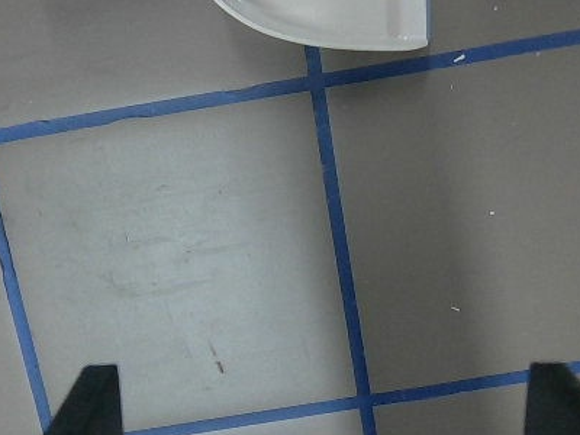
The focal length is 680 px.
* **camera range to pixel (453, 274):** 490 millimetres
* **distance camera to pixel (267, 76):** 459 millimetres
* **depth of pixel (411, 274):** 489 millimetres
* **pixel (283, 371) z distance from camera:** 504 millimetres
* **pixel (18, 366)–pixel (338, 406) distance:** 240 millimetres
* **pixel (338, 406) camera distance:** 510 millimetres
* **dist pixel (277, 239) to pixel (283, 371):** 100 millimetres
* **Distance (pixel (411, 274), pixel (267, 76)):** 174 millimetres
